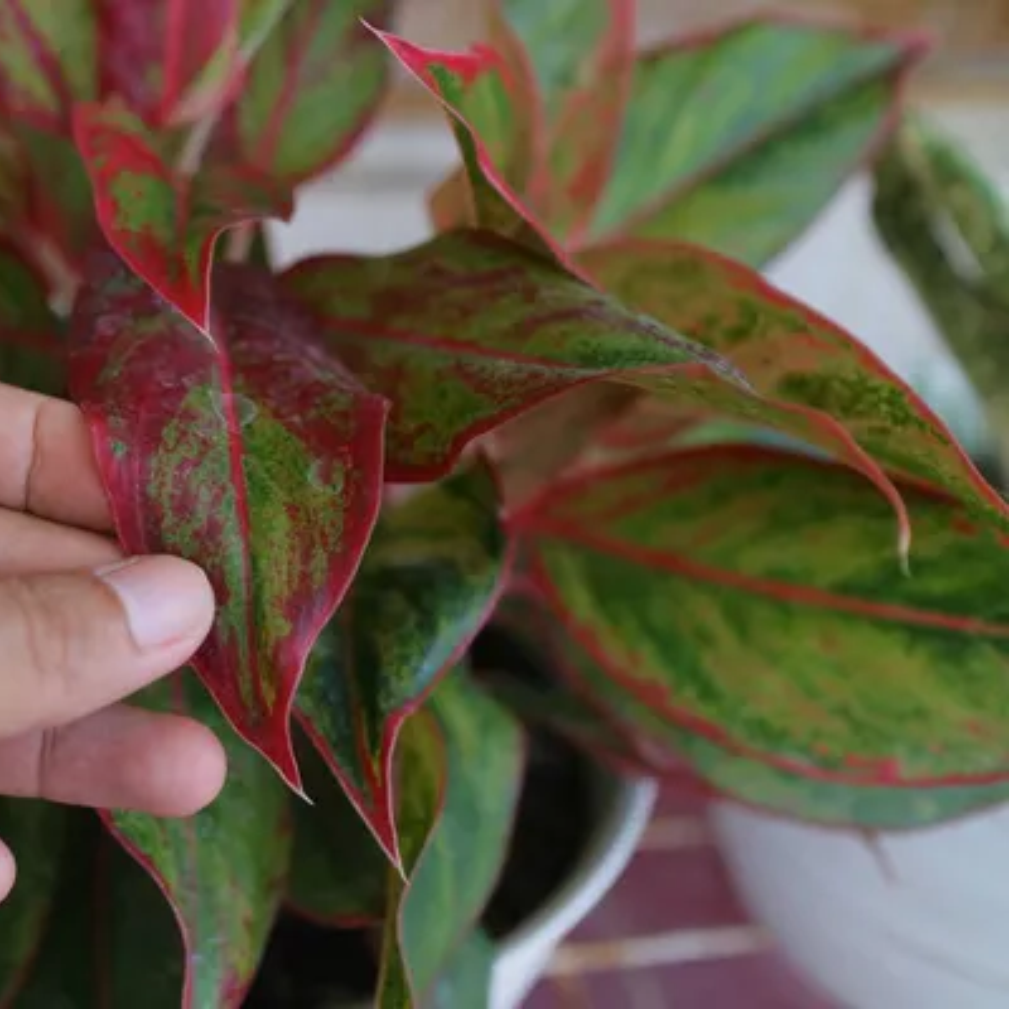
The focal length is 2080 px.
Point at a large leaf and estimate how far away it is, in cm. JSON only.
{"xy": [513, 349], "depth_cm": 40.9}
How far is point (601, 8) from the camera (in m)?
0.500
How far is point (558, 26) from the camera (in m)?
0.503
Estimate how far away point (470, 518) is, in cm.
46.0
